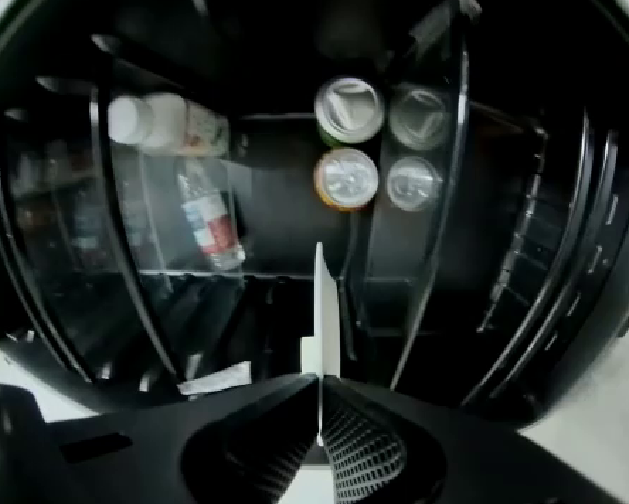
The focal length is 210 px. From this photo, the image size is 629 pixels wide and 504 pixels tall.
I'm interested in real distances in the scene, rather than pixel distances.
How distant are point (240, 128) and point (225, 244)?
0.592 ft

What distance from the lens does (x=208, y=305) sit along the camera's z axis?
1.056 ft

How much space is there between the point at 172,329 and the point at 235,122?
1.056 ft

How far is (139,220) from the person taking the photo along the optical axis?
0.339m

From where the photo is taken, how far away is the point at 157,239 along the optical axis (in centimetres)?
36.2

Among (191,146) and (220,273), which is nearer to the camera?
(191,146)

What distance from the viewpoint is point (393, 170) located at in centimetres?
18.6

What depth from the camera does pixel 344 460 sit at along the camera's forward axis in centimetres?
7.3

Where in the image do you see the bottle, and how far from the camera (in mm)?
(211, 227), 307 mm

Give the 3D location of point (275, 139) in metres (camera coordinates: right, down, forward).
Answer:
(-0.059, -0.169, 0.301)

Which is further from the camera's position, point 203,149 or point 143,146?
point 203,149

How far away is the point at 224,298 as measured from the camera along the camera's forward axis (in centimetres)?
34.1

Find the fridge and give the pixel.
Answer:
(534,278)

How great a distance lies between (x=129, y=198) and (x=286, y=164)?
0.975ft

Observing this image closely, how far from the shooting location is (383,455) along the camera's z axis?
55 mm

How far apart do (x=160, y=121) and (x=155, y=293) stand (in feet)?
1.044

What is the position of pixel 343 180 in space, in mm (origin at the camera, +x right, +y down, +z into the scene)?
(26, -64, 186)

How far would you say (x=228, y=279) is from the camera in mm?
386

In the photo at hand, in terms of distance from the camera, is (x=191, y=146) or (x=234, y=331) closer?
(x=191, y=146)
